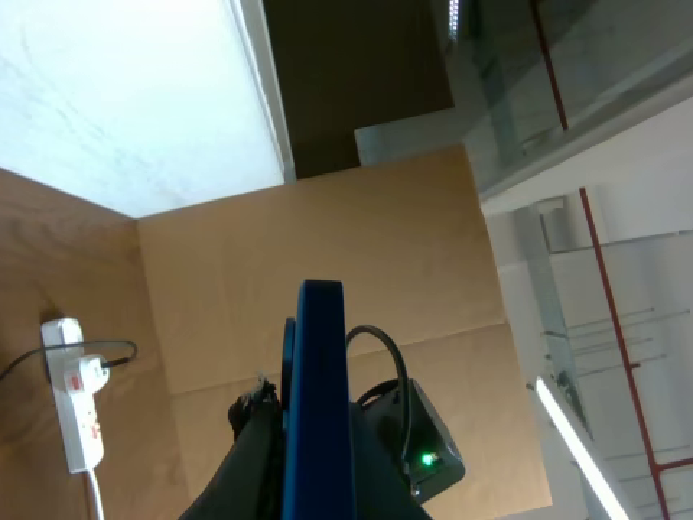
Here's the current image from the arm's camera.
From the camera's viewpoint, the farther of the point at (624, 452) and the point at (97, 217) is the point at (624, 452).
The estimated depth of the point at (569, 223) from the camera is 326 cm.
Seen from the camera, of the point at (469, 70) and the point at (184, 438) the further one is the point at (469, 70).
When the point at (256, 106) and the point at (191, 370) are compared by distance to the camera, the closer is the point at (256, 106).
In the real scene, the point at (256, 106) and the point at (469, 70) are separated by 334 cm, point to point.
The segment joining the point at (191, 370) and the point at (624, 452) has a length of 309 cm.
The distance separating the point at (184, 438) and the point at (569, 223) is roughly 298 cm.
